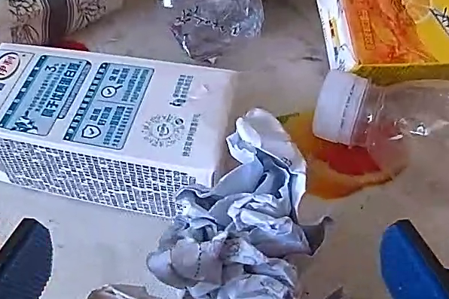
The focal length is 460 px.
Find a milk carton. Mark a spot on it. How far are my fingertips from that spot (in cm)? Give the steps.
Where the fingertips would meet: at (216, 224), depth ≈ 13.1 cm
Milk carton: at (117, 131), depth ≈ 16.0 cm
Forward = object depth - fingertip depth = 16.0 - 13.1 = 2.9 cm
Right of the fingertips ≈ -3.5 cm
Down from the fingertips ≈ -2.5 cm
Straight-line distance = sqrt(forward^2 + right^2 + down^2) = sqrt(2.9^2 + (-3.5)^2 + (-2.5)^2) = 5.2 cm
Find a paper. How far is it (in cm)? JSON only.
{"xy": [235, 247], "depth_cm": 11.4}
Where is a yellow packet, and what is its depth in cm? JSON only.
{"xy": [389, 22], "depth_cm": 20.8}
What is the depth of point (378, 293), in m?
0.159
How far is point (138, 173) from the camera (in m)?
0.159
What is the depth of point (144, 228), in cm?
17.7
